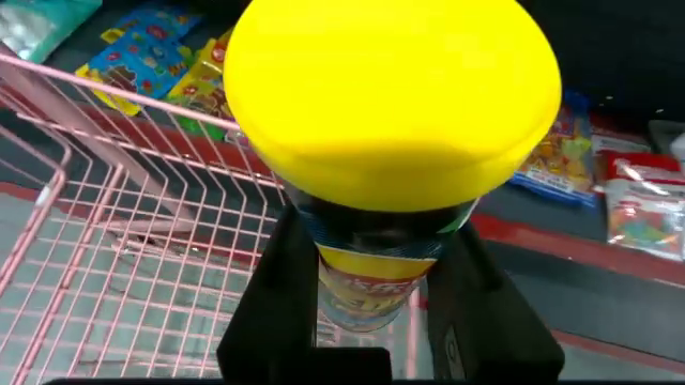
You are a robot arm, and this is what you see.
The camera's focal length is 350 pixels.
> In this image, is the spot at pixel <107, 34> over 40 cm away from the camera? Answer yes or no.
Yes.
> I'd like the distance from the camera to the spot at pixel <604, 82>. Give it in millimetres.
About 619 mm.
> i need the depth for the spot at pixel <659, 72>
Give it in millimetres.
About 588 mm.
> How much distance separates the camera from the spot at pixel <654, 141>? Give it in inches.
About 24.4 in.
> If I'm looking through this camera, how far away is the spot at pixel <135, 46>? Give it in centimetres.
About 57.5 cm.
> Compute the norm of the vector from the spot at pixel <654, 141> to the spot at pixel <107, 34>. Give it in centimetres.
About 97.9 cm.
